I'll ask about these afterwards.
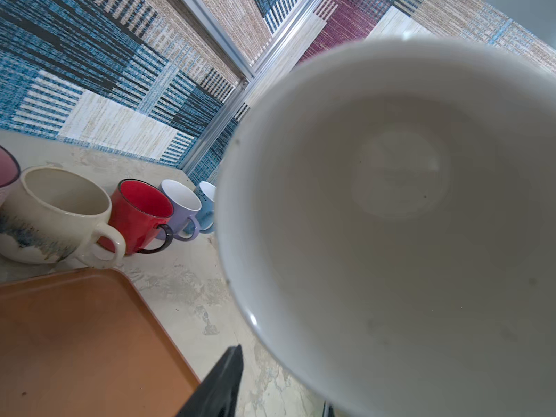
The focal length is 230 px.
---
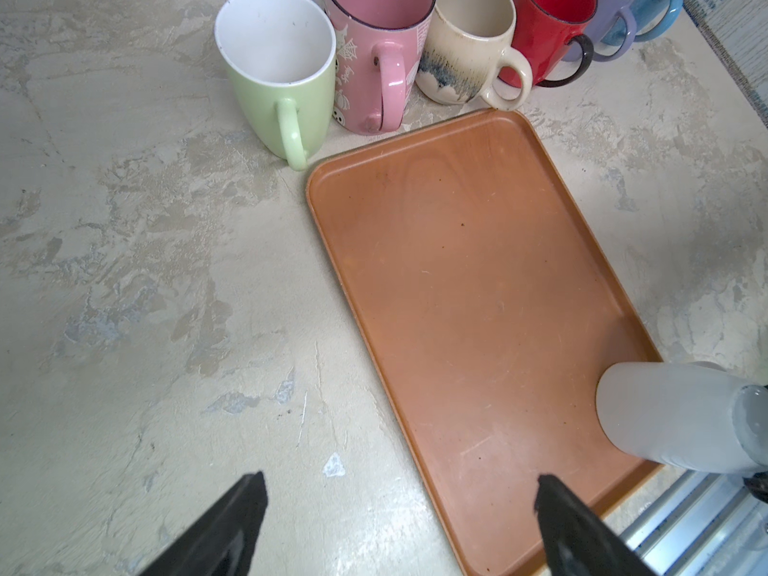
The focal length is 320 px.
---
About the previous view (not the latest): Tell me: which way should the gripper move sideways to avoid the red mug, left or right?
Right

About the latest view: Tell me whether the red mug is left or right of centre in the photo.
Right

